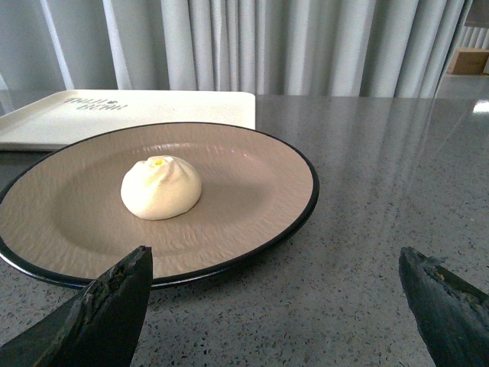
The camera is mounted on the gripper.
The side offset from the fingertips to the plate at (69, 227) works out to 0.131 m to the left.
Moving straight along its axis, the tool tip reaches the level of the plate at (69, 227) after 0.093 m.
